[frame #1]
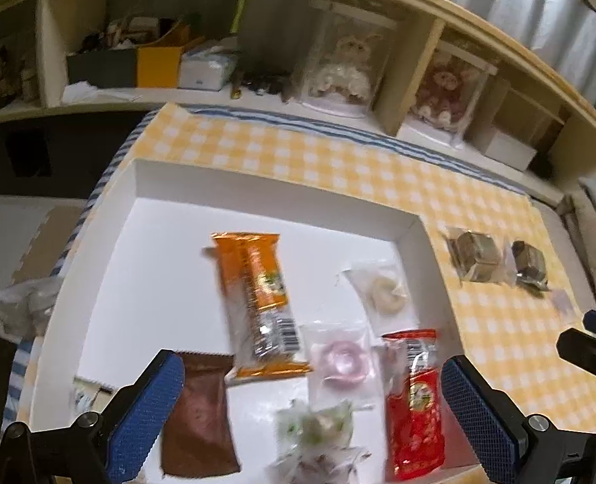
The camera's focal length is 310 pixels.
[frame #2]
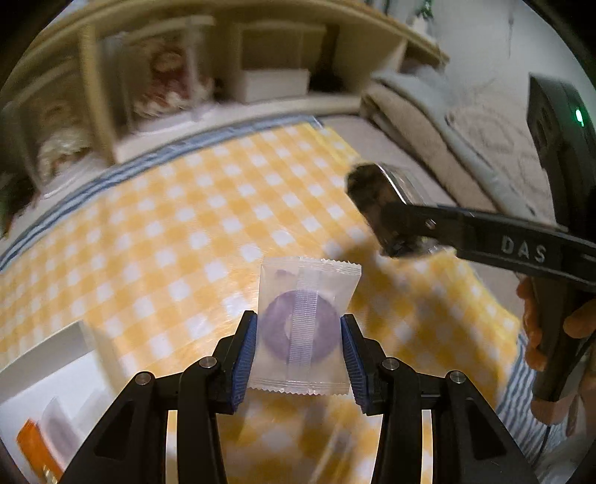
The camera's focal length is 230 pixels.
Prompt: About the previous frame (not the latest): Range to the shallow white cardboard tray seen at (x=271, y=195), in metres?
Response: 0.326 m.

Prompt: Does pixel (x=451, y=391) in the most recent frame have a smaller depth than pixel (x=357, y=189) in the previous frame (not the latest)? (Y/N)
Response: Y.

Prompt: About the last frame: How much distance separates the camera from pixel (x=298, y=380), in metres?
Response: 0.108 m.

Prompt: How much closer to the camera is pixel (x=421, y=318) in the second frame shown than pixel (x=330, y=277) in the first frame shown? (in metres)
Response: 0.093 m.

